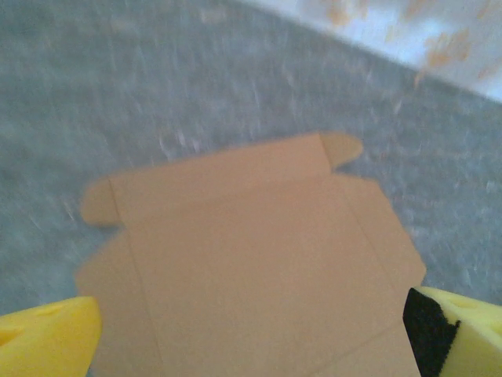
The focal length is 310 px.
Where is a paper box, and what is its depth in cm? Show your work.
Location: (251, 236)
Endpoints: (96, 254), (419, 254)
Span in pixels = 419 - 96 = 323 px
Physical span ≈ 27.6 cm
Distance from the camera = focal length × physical span / span in pixels = 310 × 27.6 / 323 = 26.5 cm
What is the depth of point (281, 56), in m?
0.345
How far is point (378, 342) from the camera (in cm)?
24.2
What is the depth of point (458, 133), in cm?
37.9
